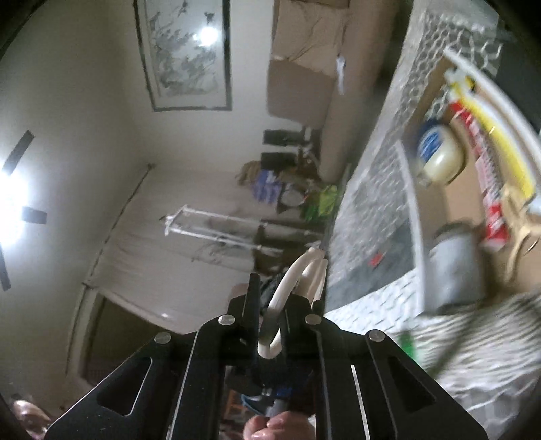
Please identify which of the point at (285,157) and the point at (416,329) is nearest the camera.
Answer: The nearer one is the point at (416,329).
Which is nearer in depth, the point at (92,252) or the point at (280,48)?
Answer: The point at (280,48), it seems.
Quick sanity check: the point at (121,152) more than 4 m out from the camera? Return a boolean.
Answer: False
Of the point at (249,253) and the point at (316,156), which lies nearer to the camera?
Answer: The point at (316,156) is the nearer one.
